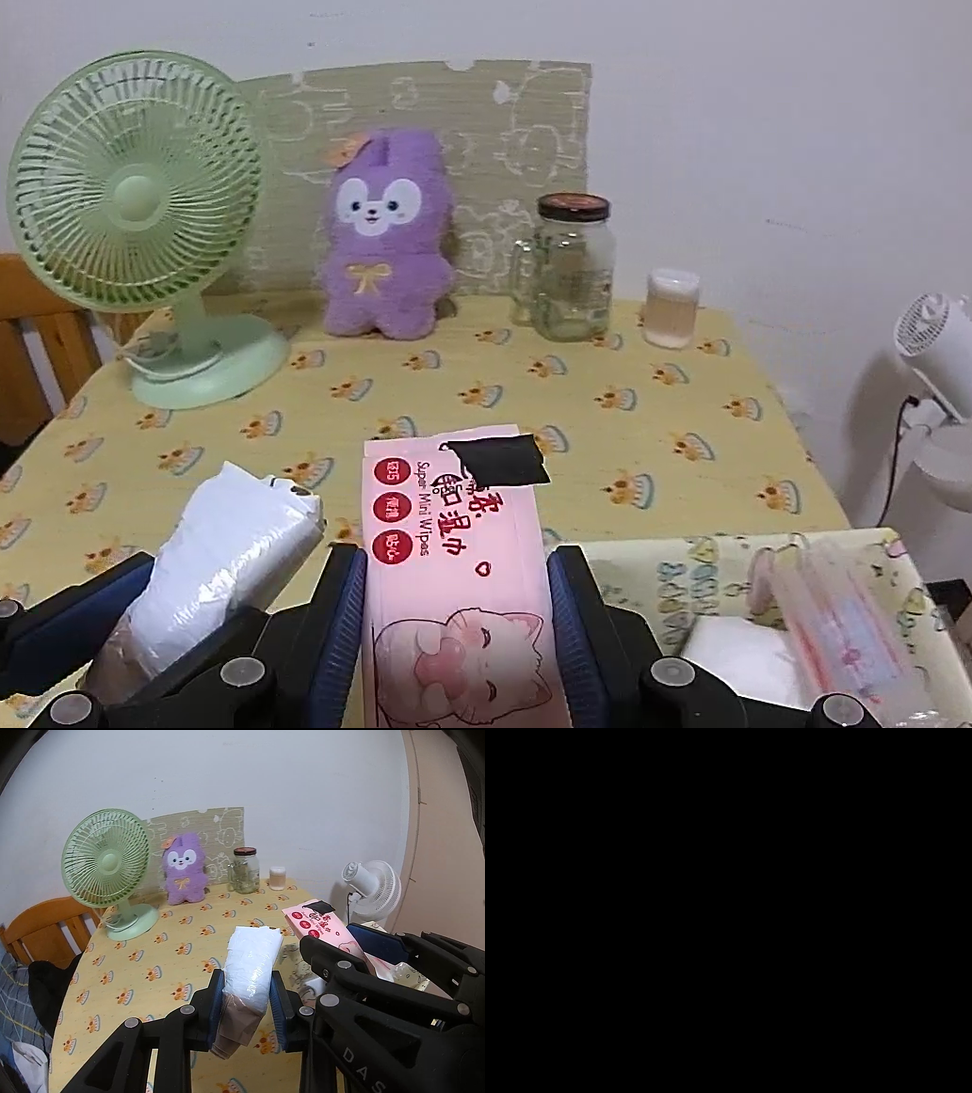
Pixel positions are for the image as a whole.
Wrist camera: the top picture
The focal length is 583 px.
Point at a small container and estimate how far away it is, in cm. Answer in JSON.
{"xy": [672, 308], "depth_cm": 54.6}
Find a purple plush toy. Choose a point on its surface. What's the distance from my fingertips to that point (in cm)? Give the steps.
Where the fingertips would meet: at (460, 576), depth ≈ 12.9 cm
Purple plush toy: at (387, 237), depth ≈ 55.1 cm
Ahead = object depth - fingertip depth = 55.1 - 12.9 = 42.2 cm
Right of the fingertips ≈ -6.8 cm
Down from the fingertips ≈ -21.2 cm
Straight-line distance = √(ahead² + right² + down²) = √(42.2² + (-6.8)² + (-21.2)²) = 47.7 cm
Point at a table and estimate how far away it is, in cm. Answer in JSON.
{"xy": [668, 420], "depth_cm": 45.9}
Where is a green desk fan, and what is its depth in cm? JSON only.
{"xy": [136, 213], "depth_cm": 36.3}
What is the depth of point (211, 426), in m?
0.479
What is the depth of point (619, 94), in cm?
54.0
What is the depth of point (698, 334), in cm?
59.2
